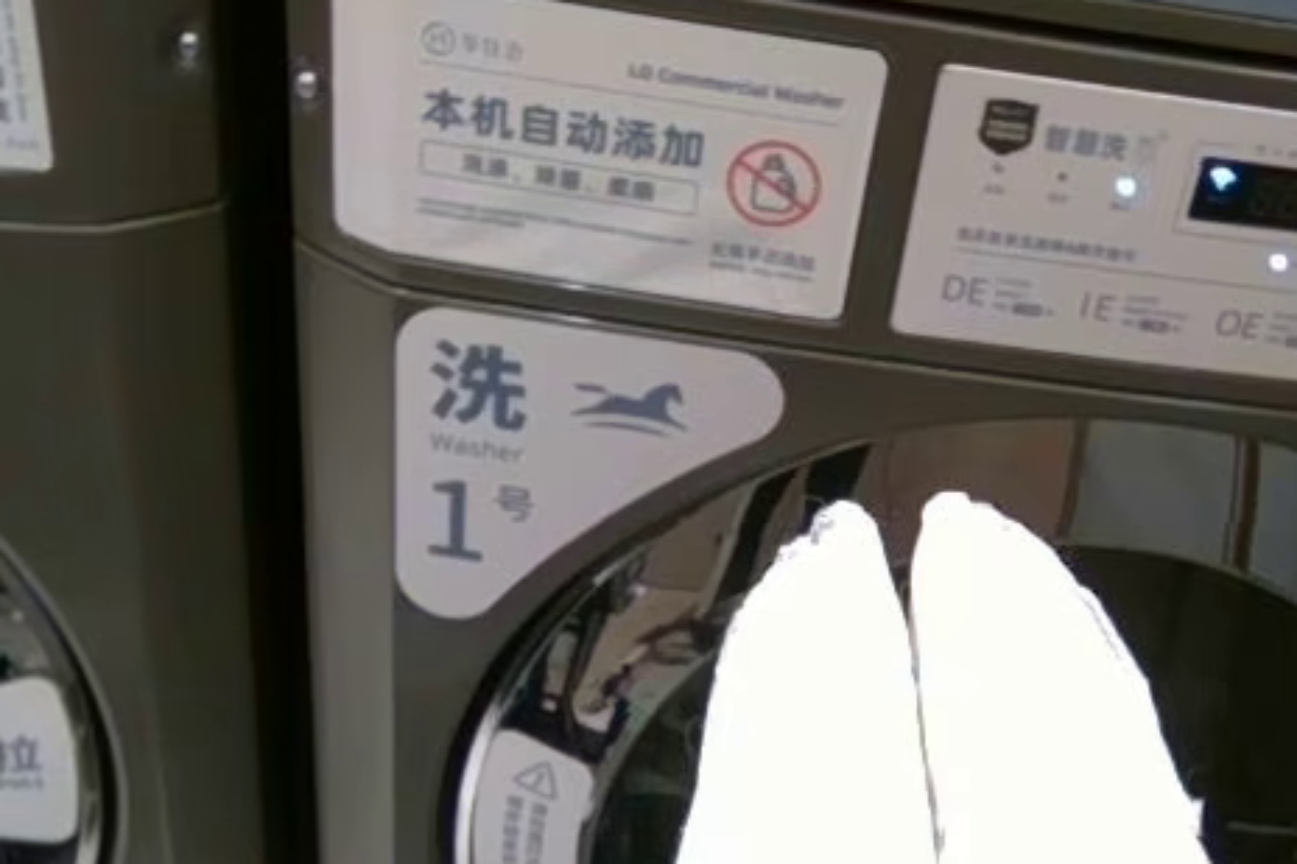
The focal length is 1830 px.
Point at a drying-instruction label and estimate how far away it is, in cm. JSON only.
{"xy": [602, 149], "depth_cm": 63.7}
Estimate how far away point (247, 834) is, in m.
0.926
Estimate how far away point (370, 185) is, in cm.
65.8
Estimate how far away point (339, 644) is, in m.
0.813
